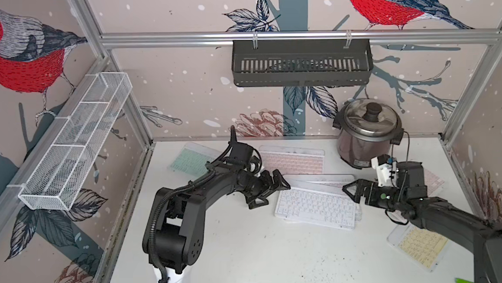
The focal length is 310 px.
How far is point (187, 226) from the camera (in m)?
0.56
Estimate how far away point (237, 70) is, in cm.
94.4
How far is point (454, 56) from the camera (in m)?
1.01
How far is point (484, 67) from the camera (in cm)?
100.9
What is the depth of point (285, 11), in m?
0.93
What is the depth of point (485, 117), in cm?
105.5
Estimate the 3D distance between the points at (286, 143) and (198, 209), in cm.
73.5
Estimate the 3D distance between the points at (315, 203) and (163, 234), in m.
0.55
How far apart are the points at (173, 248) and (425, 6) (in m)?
0.92
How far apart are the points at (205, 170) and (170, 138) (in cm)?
25.4
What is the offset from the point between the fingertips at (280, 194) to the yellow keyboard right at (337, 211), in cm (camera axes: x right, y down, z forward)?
18.2, 5.5, 1.0
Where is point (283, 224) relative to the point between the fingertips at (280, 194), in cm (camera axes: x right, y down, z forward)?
1.2, 9.8, 1.2
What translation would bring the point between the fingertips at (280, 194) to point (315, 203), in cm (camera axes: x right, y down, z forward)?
11.5, 3.1, 1.6
